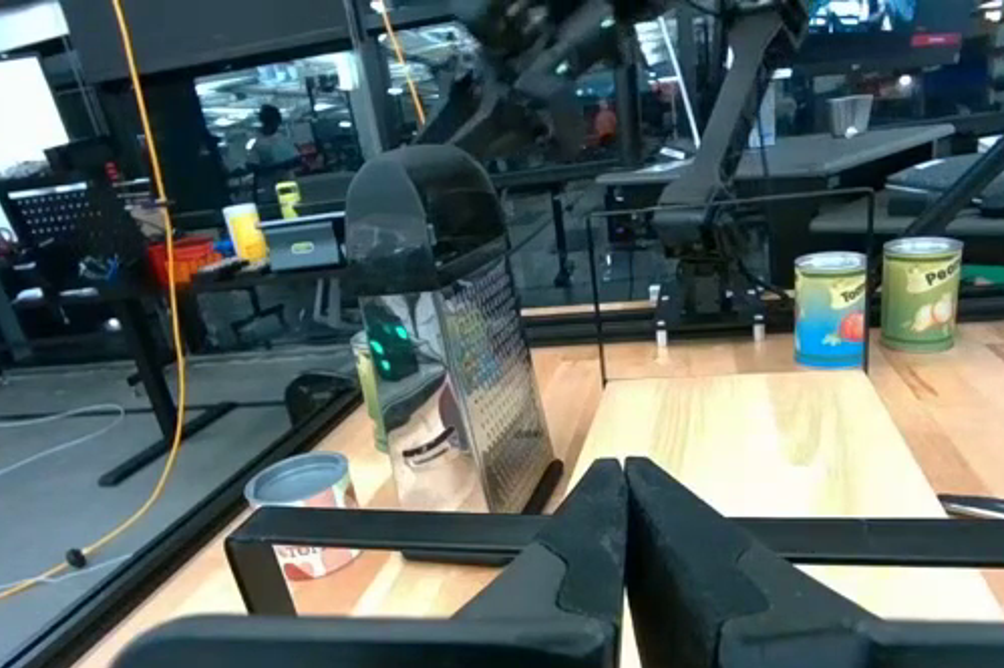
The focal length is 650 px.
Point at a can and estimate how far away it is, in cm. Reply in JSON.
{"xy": [924, 258], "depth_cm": 59.9}
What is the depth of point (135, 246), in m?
2.154
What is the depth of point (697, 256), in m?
0.723
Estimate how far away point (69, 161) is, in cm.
193.9
